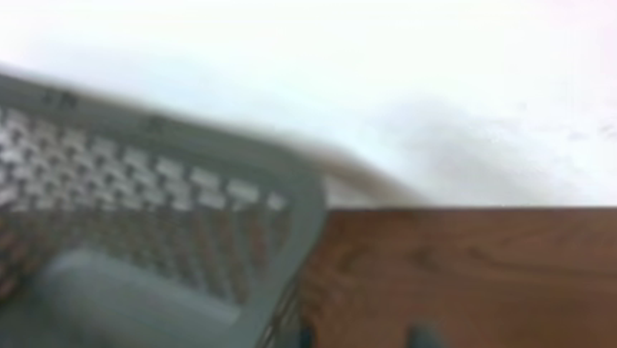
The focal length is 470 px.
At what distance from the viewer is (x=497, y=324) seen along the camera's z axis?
50.6 cm

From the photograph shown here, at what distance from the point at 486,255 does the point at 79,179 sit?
0.473 metres

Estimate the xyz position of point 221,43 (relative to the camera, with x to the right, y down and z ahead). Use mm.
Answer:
(-88, -133, 496)

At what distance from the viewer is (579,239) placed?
1.854 ft

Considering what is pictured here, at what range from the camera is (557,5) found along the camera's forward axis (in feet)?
1.357

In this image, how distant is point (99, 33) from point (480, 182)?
47.1 centimetres

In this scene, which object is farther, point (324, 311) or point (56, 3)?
point (324, 311)

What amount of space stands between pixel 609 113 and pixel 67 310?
0.656 metres

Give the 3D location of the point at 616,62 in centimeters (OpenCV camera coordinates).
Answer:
(31.5, -11.5, 44.4)

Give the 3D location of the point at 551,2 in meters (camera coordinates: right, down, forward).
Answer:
(0.226, -0.160, 0.412)

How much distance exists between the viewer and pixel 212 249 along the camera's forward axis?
1.539ft

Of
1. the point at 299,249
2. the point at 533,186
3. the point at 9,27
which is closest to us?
the point at 299,249

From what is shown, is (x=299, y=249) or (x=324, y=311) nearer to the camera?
(x=299, y=249)

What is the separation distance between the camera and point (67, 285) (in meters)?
0.582

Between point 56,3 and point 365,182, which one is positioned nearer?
point 56,3

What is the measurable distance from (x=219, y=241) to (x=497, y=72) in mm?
331

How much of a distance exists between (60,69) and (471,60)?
0.446 m

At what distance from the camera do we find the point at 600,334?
478 mm

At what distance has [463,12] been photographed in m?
0.434

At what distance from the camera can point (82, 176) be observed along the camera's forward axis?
1.599 feet

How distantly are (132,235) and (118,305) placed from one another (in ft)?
0.319

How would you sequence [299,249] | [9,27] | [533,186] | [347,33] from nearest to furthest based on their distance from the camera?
[299,249] < [347,33] < [9,27] < [533,186]

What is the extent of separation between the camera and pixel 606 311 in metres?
0.495
